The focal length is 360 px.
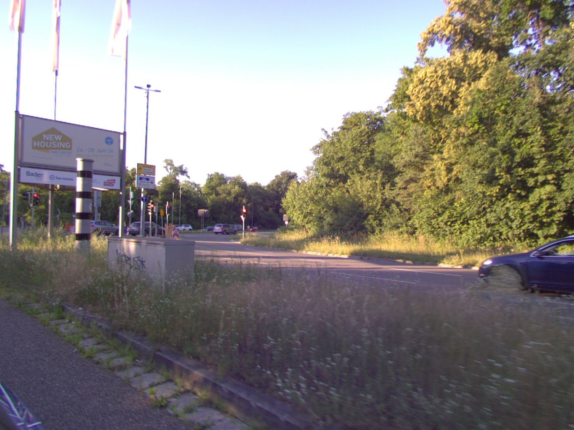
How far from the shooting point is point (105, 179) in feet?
43.2

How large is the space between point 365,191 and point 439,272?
16.3 metres

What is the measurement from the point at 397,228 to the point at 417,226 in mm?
2273

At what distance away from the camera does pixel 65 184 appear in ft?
40.2

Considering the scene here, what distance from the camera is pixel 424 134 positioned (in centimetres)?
2835

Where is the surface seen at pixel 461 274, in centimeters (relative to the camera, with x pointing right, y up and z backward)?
(629, -207, -1296)

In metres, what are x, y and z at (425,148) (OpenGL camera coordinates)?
(11.08, 5.17, -28.74)

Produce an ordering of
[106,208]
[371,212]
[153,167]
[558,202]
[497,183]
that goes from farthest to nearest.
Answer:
[106,208] > [153,167] > [371,212] > [497,183] > [558,202]

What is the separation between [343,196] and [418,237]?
7.14 meters

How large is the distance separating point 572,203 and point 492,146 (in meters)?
4.65

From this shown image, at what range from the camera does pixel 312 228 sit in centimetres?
3440

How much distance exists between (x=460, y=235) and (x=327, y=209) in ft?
40.7

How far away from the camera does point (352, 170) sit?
34.5 meters

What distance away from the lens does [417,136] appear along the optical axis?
94.1 feet

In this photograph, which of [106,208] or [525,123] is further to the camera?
[106,208]

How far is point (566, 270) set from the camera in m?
8.04

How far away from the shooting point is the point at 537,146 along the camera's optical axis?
17.3 metres

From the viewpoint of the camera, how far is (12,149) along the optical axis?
11.2 m

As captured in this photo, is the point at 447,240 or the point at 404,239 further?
the point at 404,239

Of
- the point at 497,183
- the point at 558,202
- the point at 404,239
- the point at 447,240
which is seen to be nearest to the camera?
the point at 558,202

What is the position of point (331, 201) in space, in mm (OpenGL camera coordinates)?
(4082, 1202, -32720)

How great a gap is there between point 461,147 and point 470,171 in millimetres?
4497

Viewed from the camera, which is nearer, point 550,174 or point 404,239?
point 550,174
